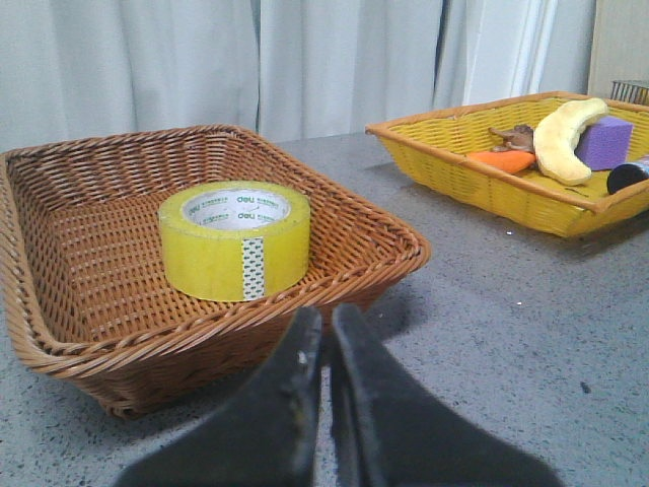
How much distance separates the camera from pixel (35, 201)? [mm] Reply in plain English.
Along the camera's viewing axis, pixel (35, 201) is 447 mm out.
need distance pixel (123, 438) to pixel (378, 454)
[mm] Reply in plain English.
Pixel (123, 438) and pixel (378, 454) are 247 mm apart.
As seen in the photo, which lies farther from the camera: pixel (378, 454) or pixel (39, 70)? Reply in plain English.
Measured from the camera, the farther of pixel (378, 454) and pixel (39, 70) is pixel (39, 70).
Please tell me the depth of pixel (216, 246) as seen from the camera. [mm] Reply in plain English.
Pixel (216, 246) has a depth from the camera of 331 mm.
Who's closer to the camera, pixel (123, 438) or pixel (512, 52)? Reply in plain English.
Of pixel (123, 438) and pixel (512, 52), the one in front from the camera's view is pixel (123, 438).
